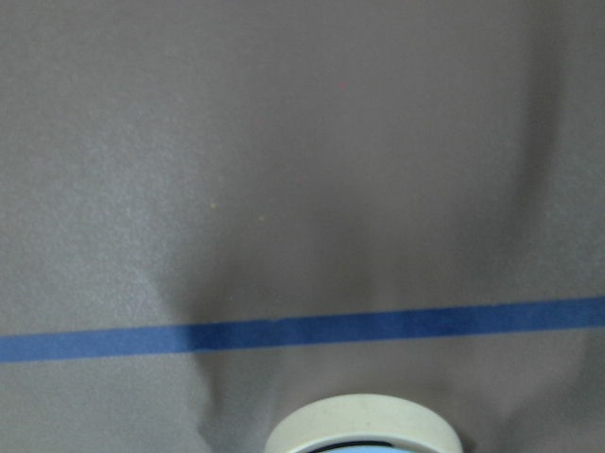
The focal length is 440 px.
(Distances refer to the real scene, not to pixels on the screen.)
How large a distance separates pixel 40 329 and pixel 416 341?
118mm

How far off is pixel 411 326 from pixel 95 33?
4.42 inches

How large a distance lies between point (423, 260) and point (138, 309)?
0.279ft

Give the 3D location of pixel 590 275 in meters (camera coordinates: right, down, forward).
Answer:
(0.079, 0.013, 0.121)

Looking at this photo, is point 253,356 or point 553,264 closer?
point 553,264

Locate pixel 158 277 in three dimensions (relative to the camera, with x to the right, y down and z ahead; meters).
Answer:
(-0.042, 0.014, 0.127)

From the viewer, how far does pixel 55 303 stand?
0.133 metres

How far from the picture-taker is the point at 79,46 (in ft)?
0.319

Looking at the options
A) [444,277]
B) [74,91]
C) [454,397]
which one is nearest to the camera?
[74,91]

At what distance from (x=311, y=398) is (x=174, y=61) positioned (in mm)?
112

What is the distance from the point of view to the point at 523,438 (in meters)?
0.154

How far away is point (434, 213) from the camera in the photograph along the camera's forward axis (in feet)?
0.376

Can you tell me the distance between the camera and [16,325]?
139 millimetres

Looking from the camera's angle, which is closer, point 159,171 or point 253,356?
point 159,171

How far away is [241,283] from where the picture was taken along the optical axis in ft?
0.416

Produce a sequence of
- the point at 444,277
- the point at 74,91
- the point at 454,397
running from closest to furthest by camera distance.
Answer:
the point at 74,91 → the point at 444,277 → the point at 454,397

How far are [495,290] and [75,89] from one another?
0.396 feet

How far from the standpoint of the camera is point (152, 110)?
0.104 metres

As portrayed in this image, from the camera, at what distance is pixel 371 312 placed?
130 millimetres

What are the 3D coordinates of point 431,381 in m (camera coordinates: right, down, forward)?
(0.042, 0.050, 0.142)

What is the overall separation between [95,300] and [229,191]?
57 mm

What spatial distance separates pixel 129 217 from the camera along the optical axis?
118 millimetres

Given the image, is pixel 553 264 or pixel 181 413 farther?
pixel 181 413
